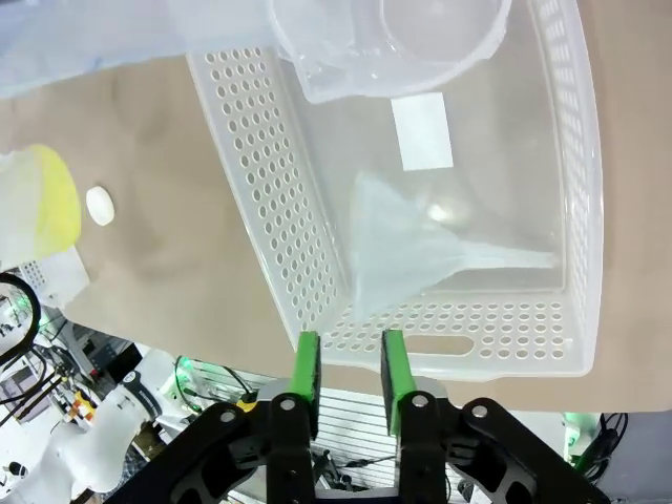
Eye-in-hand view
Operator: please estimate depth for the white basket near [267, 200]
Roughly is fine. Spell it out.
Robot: twenty-six centimetres
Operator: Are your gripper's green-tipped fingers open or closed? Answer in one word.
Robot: Open
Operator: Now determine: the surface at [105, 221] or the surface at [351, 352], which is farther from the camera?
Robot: the surface at [105, 221]
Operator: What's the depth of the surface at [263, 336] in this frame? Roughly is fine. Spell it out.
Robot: forty-three centimetres
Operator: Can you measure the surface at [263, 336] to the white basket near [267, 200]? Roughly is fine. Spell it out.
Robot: twenty-two centimetres
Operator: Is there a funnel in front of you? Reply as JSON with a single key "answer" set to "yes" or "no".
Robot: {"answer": "yes"}
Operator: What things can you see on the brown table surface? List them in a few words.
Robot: White basket, clear funnel, clear plastic containers, white paper piece, yellow-and-white object, small white round object
